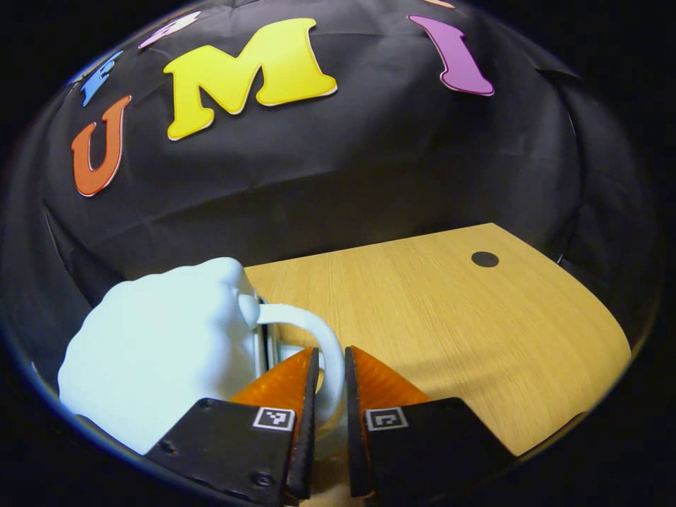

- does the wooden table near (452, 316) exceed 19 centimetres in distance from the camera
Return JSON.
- {"value": true}
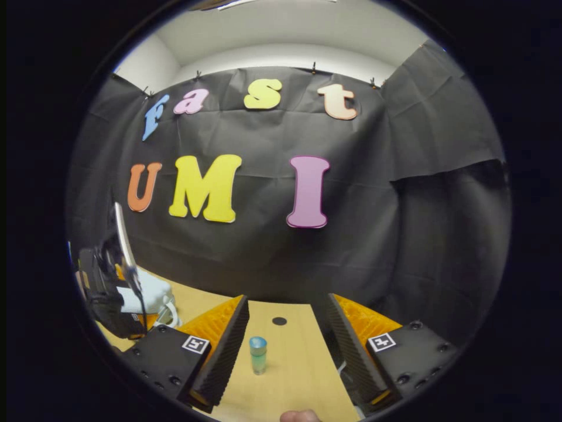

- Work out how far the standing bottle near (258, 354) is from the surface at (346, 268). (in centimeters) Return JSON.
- {"value_cm": 61.9}
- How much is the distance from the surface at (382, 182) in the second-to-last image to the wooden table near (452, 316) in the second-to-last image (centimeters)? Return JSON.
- {"value_cm": 28.0}
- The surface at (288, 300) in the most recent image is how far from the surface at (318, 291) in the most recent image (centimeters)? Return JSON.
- {"value_cm": 14.7}
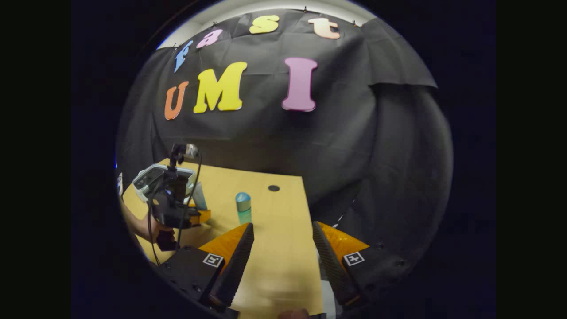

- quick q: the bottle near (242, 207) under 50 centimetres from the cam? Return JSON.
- {"value": true}
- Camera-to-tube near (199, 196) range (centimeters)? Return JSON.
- {"value_cm": 36.3}
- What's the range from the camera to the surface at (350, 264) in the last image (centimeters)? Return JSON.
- {"value_cm": 6.2}
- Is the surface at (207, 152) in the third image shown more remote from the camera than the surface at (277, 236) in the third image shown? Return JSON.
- {"value": true}
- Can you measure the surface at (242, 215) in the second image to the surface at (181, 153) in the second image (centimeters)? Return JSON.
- {"value_cm": 51.0}
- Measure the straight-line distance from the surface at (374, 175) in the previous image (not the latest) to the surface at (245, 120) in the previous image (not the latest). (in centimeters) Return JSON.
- {"value_cm": 70.6}
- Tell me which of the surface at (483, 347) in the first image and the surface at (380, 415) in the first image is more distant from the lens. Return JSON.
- {"value": "surface at (483, 347) in the first image"}
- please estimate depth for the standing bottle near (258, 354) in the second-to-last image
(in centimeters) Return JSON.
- {"value_cm": 28.9}
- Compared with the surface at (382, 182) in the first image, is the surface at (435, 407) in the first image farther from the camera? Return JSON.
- {"value": false}
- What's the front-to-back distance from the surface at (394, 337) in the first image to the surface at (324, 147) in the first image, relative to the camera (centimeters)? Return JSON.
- {"value_cm": 8.8}
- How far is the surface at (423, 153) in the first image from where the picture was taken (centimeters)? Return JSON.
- {"value_cm": 35.0}
